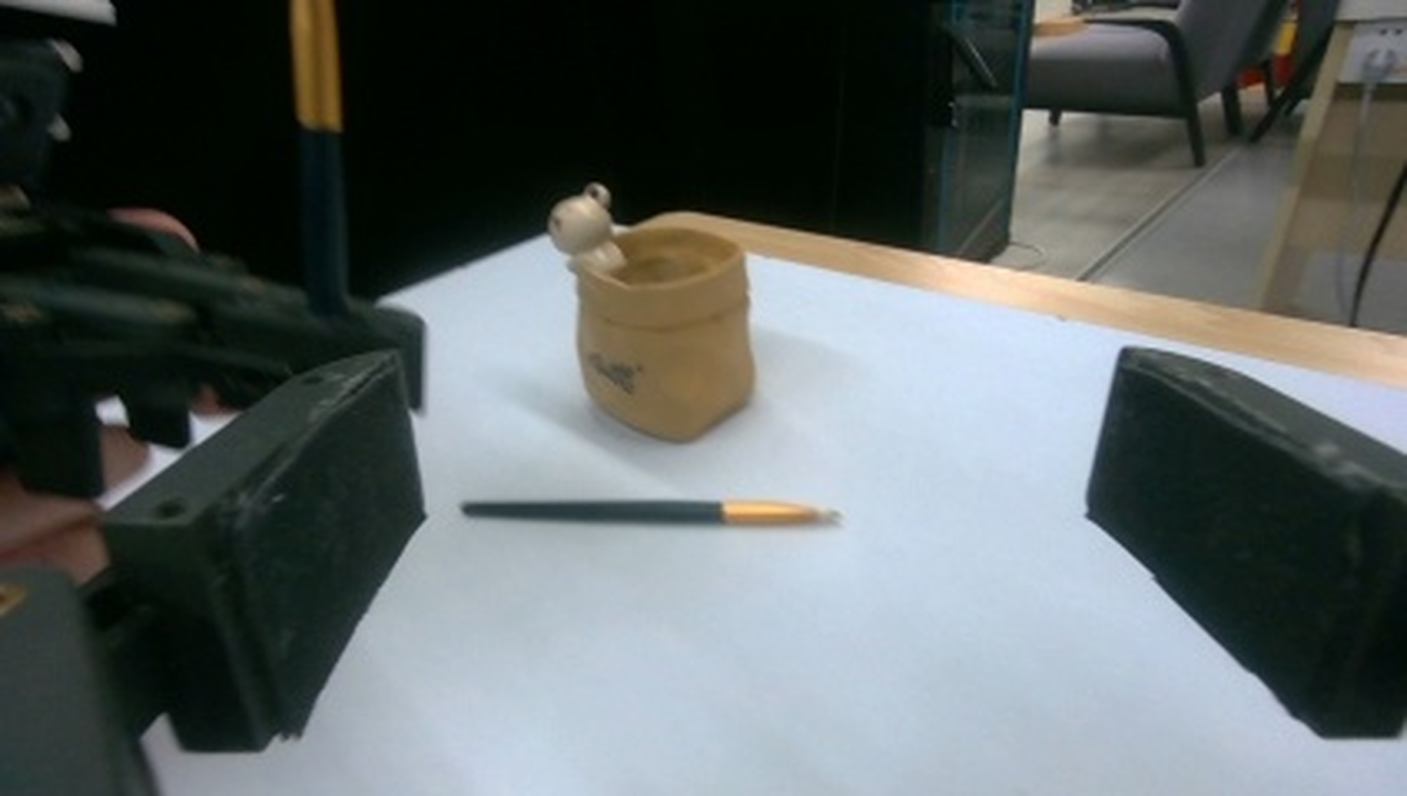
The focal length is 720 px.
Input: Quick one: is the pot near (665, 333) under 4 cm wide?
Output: no
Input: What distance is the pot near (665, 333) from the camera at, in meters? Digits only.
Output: 0.295
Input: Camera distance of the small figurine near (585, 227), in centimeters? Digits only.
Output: 30.1
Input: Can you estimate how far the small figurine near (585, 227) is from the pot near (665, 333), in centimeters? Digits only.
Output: 5.6
